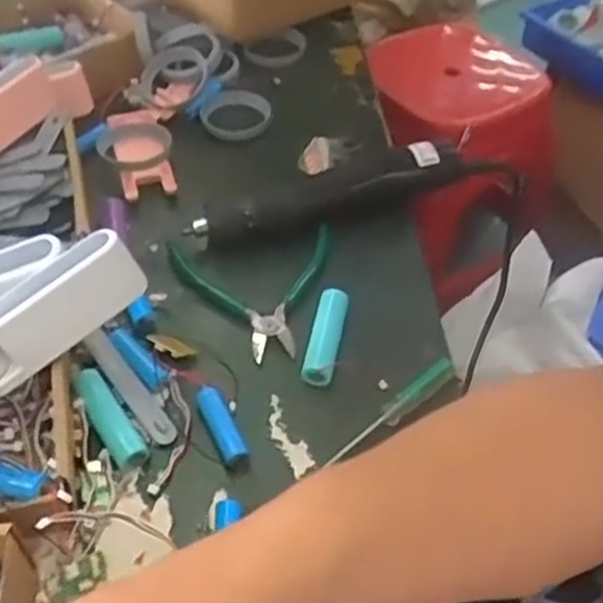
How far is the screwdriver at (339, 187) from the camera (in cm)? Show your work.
Opposite edges: (192, 235), (452, 147)
Actual size across the view ~ 20.1 cm
Size in the image = sqrt((452 - 192)**2 + (235 - 147)**2) = 274 px
Focal length ~ 760 px
Distance = focal length * actual size / size in the image = 760 * 20.1 / 274 = 55.8 cm
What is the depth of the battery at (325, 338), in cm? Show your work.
Opposite edges: (336, 288), (313, 386)
Actual size across the view ~ 6.4 cm
Size in the image = sqrt((336 - 313)**2 + (386 - 288)**2) = 101 px
Distance = focal length * actual size / size in the image = 760 * 6.4 / 101 = 48.2 cm
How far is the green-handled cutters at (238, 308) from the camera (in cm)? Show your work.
Opposite edges: (166, 248), (329, 248)
Actual size across the view ~ 10.9 cm
Size in the image = 329 - 166 = 163 px
Distance = focal length * actual size / size in the image = 760 * 10.9 / 163 = 50.8 cm
